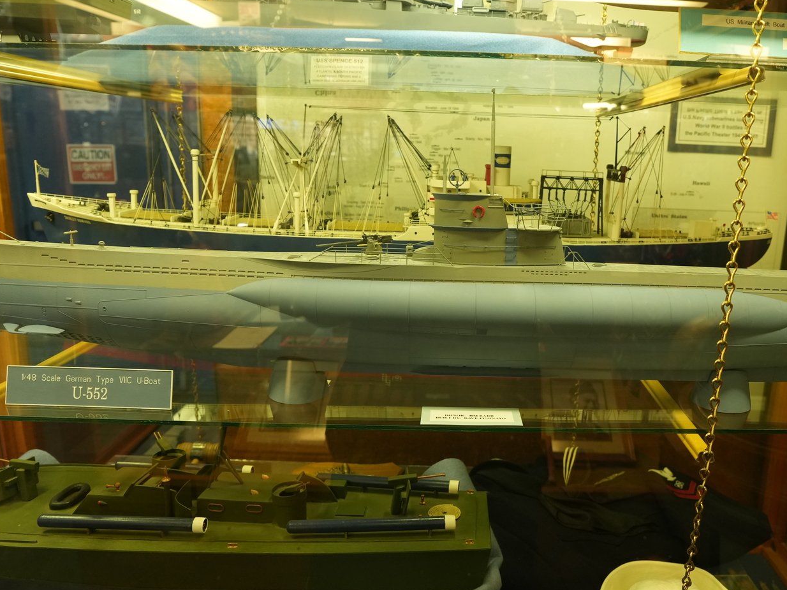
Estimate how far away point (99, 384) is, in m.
0.69
